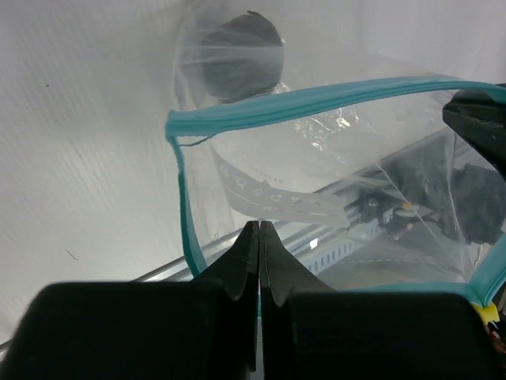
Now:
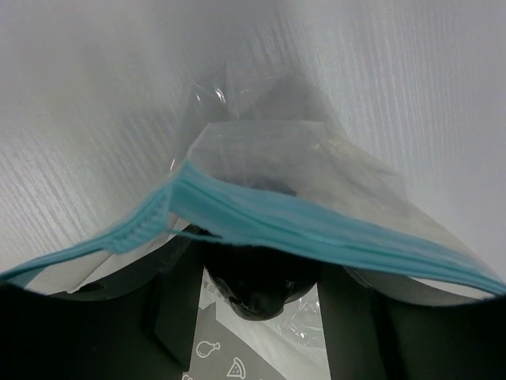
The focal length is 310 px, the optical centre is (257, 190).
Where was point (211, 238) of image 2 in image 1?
moved
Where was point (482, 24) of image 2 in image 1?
out of view
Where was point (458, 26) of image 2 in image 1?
out of view
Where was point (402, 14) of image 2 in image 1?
out of view
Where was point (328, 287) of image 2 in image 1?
on the gripper
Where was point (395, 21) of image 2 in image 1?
out of view
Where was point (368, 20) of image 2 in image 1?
out of view
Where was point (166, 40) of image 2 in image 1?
out of view
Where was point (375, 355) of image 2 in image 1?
on the gripper
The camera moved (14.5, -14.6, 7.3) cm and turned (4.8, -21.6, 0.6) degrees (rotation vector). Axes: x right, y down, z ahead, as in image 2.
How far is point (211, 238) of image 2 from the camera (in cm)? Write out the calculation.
Same point in image 1: it moved, so can't triangulate
Estimated depth ≈ 12.6 cm
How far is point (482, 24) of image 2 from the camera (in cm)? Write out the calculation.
Same point in image 1: out of view, so can't triangulate
Estimated depth ≈ 16.0 cm
